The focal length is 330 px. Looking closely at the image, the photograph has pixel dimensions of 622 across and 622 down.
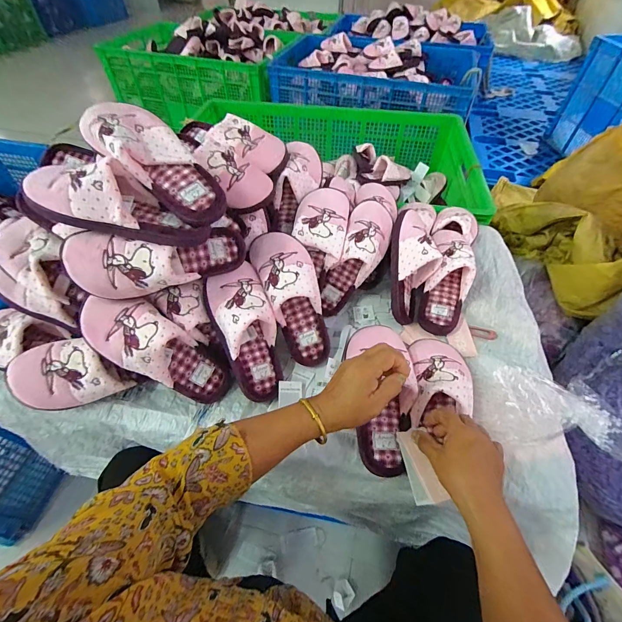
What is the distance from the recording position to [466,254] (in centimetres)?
64.2

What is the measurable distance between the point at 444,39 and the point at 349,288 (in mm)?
2055

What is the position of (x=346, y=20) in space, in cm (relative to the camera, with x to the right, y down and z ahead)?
(23.0, -191.0, 216.2)

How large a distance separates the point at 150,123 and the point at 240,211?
0.179 m

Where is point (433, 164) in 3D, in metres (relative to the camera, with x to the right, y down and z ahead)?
(0.508, -0.606, 1.364)

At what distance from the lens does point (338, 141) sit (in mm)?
1388

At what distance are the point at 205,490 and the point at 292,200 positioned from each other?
1.790ft

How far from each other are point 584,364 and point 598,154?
2.625 ft

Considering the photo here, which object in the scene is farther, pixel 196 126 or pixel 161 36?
pixel 161 36

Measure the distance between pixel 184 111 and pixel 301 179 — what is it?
1620 mm

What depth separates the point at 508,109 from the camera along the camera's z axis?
2149mm

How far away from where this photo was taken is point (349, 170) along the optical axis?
1.249m

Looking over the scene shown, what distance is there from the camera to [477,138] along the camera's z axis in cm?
194.8

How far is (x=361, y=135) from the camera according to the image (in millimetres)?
1359

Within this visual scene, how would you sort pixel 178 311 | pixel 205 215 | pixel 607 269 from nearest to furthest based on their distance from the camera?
pixel 205 215 < pixel 178 311 < pixel 607 269

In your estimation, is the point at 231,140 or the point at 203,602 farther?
the point at 231,140

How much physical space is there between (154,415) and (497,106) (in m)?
2.683

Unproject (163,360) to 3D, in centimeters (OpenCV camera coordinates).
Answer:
(-21.6, 7.2, 48.2)

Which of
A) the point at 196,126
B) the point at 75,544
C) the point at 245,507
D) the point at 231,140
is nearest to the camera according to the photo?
the point at 75,544

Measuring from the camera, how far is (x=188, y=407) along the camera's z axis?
536 millimetres

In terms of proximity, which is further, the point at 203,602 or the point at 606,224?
the point at 606,224

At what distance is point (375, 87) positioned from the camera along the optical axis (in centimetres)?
155.2

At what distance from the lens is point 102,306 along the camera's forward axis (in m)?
0.466
